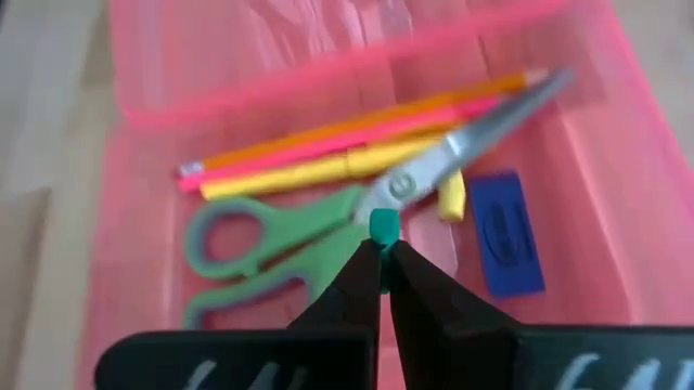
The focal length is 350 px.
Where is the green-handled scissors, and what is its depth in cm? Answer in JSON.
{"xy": [260, 233], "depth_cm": 16.7}
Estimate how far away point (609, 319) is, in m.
0.122
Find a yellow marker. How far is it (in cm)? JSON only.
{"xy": [325, 173], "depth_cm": 15.9}
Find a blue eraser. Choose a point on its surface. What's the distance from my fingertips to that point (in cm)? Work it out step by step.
Where the fingertips would meet: pixel (388, 254), depth ≈ 10.9 cm
Blue eraser: pixel (505, 232), depth ≈ 13.7 cm
Ahead = object depth - fingertip depth = 13.7 - 10.9 = 2.8 cm
Right of the fingertips ≈ 4.9 cm
Down from the fingertips ≈ -0.4 cm
Straight-line distance = √(ahead² + right² + down²) = √(2.8² + 4.9² + (-0.4)²) = 5.7 cm
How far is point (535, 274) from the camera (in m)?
0.130
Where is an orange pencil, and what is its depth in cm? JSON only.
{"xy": [380, 115], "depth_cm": 16.3}
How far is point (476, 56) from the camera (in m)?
0.165
